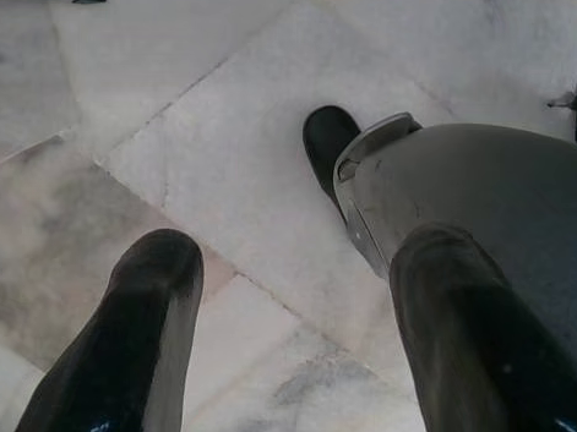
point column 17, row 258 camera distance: 59.6 cm.
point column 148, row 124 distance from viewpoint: 57.0 cm.
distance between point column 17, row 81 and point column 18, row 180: 11.5 cm.
